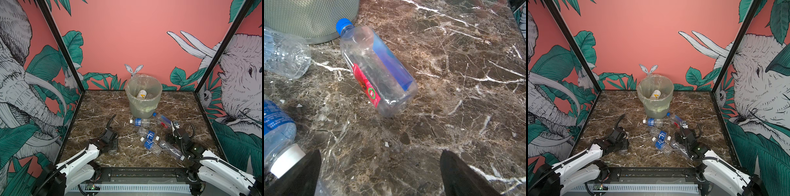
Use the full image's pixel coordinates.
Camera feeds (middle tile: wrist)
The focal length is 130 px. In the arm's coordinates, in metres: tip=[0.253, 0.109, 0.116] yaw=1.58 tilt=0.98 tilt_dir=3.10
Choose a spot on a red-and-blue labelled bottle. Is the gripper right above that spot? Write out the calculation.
Red-and-blue labelled bottle: at (376, 68)
Spot straight below the gripper: (372, 159)
Offset right in the image ≈ 0.001 m
Offset up in the image ≈ 0.104 m
Image right, in the arm's axes = (cos(yaw), sin(yaw)) = (cos(1.58), sin(1.58)) = (-0.009, 1.000)
Image up, in the arm's axes = (-sin(yaw), cos(yaw)) = (-1.000, -0.009)
Move = offset right * image right + offset up * image up = 0.001 * (-0.009, 1.000) + 0.104 * (-1.000, -0.009) = (-0.104, 0.000) m
New position = tip + move = (0.253, 0.109) + (-0.104, 0.000) = (0.149, 0.109) m
Length of the move = sqrt((-0.104)^2 + 0.000^2) = 0.104 m
Lined up (within 0.02 m)? 0.104 >= 0.02, so no
